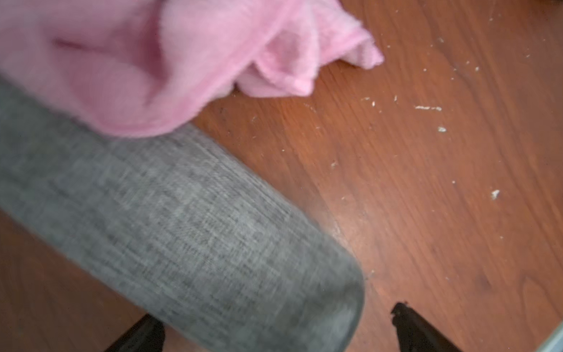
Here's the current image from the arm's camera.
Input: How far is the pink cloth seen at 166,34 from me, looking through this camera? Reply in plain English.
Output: In camera coordinates, the pink cloth seen at 166,34 has a depth of 2.8 inches.
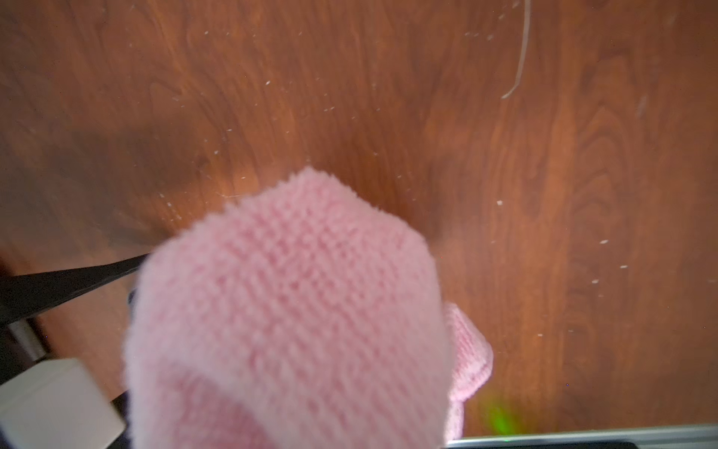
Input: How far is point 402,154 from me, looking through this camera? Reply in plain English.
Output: In camera coordinates, point 402,154 has a depth of 6.2 inches.
